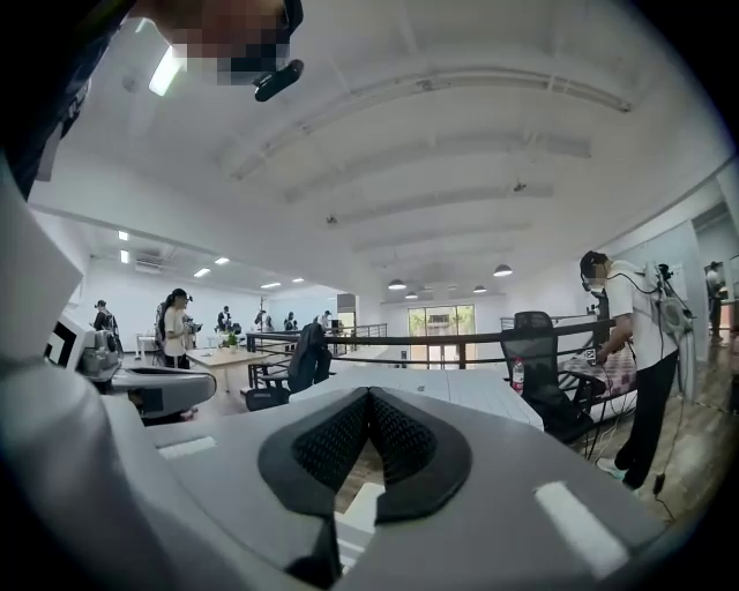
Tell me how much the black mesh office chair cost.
I can't tell the chair's price from the photo.
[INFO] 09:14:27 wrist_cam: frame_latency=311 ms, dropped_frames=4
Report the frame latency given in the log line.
311 ms
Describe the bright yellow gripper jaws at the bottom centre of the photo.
The gripper jaws there are actually black, not yellow, with a textured inner surface.
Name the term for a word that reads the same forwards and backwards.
A palindrome
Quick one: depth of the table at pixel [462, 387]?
0.89 m or so.
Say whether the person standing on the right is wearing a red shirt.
No, it's white.
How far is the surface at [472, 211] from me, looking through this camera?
The camera is 3.41 m from the surface at [472, 211].
